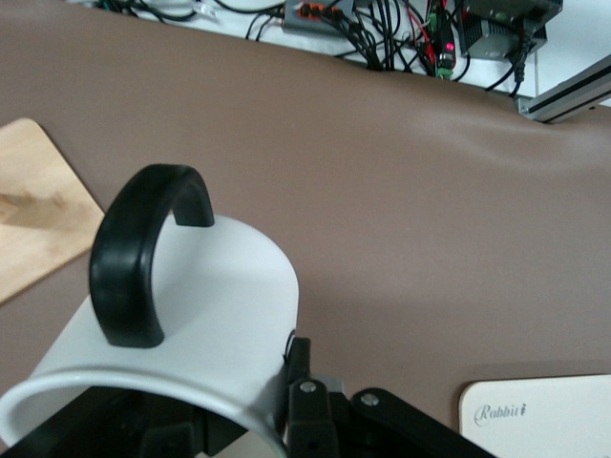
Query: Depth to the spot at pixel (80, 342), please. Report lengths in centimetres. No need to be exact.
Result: roughly 11 cm
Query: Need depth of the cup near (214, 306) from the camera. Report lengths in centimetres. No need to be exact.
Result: roughly 13 cm
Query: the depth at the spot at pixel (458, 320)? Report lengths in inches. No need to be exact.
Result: roughly 21 in
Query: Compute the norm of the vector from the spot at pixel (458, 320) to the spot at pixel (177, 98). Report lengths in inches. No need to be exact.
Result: roughly 19 in
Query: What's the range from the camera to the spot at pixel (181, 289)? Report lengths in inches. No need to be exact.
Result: roughly 5 in
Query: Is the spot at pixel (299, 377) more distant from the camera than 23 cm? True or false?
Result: false
